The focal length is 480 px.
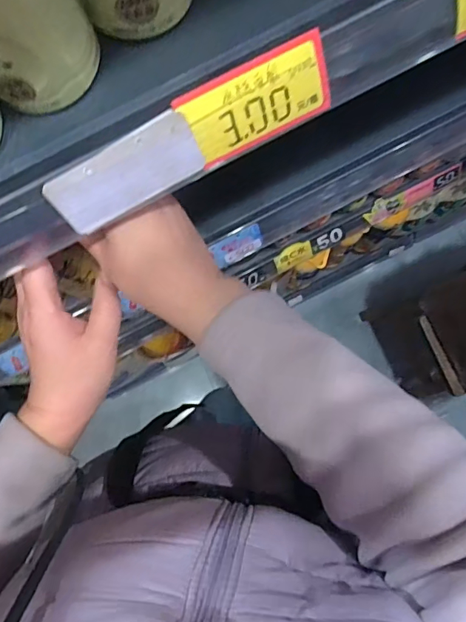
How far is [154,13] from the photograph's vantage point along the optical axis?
237 millimetres

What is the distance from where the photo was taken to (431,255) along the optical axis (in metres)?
1.27

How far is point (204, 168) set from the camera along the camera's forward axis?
27.9 centimetres

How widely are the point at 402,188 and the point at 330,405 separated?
25.18 inches

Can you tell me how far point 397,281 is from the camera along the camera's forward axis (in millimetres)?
1286

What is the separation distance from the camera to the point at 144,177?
26.9 centimetres

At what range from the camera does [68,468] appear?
1.166 ft

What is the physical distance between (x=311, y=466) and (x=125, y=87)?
0.24 metres

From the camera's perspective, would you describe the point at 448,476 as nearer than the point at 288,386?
Yes

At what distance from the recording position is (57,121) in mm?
256

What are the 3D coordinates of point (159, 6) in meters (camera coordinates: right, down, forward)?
(-0.036, -0.150, 0.236)

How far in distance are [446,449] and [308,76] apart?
0.21 m

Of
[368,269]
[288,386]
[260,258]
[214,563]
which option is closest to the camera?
[214,563]

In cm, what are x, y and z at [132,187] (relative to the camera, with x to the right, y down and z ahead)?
(-5.7, -7.0, 27.2)

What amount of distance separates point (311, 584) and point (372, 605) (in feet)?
0.10

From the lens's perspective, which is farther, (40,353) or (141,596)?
(40,353)

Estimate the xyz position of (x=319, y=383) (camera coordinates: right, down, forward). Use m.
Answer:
(0.050, 0.042, 0.278)

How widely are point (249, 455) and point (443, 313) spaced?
576mm

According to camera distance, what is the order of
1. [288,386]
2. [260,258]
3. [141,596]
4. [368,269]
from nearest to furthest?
[141,596]
[288,386]
[260,258]
[368,269]

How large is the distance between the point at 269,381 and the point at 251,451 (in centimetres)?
13.2

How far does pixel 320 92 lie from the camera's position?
10.72 inches

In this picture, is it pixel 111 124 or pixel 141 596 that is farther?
pixel 111 124

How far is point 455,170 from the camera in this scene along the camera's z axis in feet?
2.76
